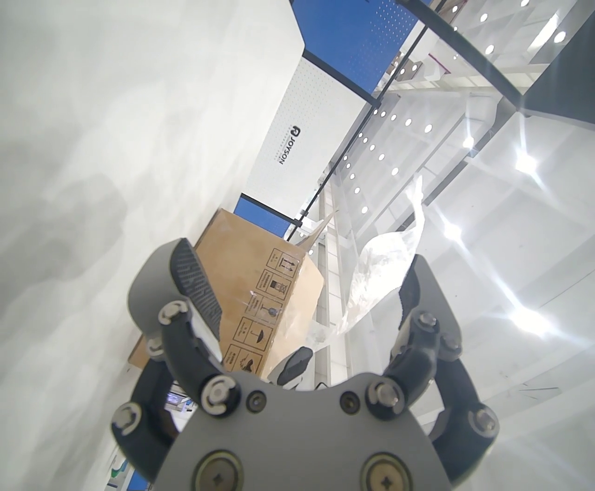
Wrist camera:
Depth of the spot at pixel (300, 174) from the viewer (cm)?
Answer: 236.8 cm.
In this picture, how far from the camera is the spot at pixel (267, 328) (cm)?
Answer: 32.0 cm.
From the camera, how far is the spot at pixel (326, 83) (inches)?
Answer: 74.9 in.
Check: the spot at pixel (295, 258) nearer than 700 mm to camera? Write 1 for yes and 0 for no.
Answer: 1
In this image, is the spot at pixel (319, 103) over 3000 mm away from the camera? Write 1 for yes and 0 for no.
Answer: 0
